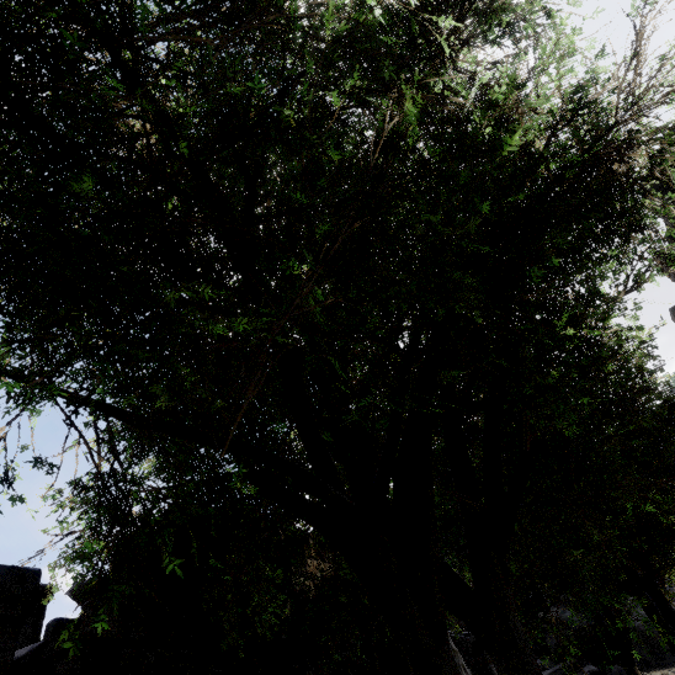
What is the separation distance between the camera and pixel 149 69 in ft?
7.95

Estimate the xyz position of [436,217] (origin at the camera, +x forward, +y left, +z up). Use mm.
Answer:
(2648, -642, 777)

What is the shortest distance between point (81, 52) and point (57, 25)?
230mm

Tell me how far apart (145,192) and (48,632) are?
4762mm

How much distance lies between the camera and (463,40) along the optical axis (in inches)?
161

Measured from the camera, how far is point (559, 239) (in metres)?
4.14

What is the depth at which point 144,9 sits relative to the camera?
2.30 meters

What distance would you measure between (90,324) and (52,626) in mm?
3883

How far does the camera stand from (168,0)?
2375mm

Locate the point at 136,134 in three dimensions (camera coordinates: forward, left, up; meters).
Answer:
(2.42, 1.25, 1.25)

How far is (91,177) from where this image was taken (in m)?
2.32

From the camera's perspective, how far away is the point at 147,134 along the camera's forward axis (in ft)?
8.57

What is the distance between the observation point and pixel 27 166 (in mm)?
2287

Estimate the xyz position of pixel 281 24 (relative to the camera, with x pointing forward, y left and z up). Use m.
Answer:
(2.55, 0.36, 1.97)

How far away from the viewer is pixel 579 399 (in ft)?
17.3
